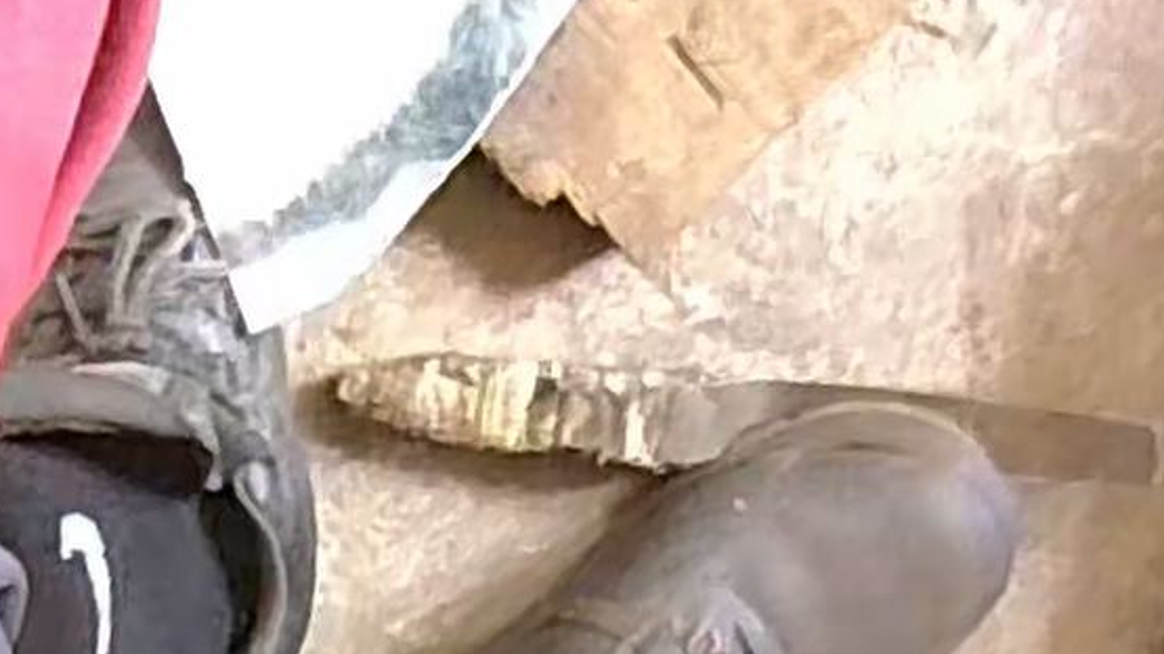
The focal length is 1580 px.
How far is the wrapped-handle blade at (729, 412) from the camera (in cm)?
59.7
